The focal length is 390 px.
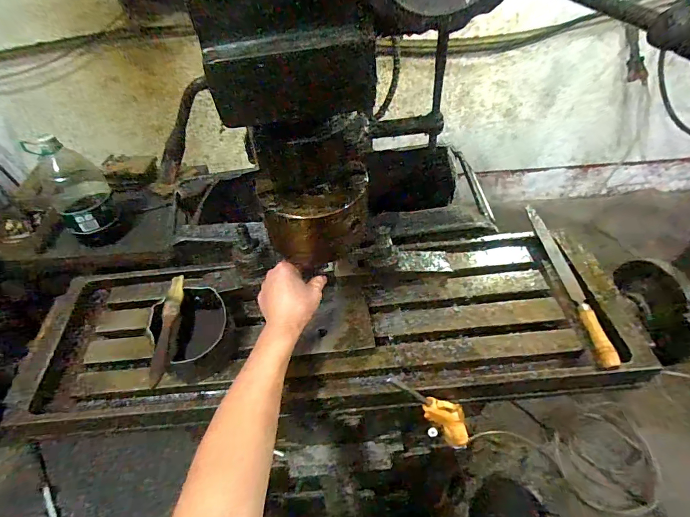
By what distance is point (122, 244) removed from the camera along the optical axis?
128.0cm

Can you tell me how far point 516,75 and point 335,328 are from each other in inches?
59.06

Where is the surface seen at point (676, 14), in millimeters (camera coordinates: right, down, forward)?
(175, -130, 219)

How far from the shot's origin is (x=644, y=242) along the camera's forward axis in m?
1.688

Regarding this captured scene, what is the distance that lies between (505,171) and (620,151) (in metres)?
0.481

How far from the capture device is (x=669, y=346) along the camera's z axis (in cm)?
56.1

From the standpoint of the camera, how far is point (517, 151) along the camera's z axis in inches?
70.23

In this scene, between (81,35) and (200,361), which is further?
(81,35)

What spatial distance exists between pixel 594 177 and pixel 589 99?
0.412 metres

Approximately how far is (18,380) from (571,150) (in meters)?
2.061

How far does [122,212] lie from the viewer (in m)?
1.272

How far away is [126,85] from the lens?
155.0cm

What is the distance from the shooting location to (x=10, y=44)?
132.7cm

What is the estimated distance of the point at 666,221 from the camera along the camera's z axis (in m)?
1.735

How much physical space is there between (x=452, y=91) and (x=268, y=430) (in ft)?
4.956

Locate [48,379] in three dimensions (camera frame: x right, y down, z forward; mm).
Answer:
(-390, 159, 482)

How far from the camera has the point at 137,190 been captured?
1.316m

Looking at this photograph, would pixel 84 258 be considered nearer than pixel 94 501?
No

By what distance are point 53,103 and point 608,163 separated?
8.012 feet

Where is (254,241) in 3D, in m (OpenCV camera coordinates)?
(-0.118, -0.022, 0.491)

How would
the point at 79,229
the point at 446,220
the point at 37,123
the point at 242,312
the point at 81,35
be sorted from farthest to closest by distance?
the point at 37,123
the point at 81,35
the point at 79,229
the point at 446,220
the point at 242,312

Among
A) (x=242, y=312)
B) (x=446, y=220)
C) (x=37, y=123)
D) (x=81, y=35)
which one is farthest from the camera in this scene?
(x=37, y=123)
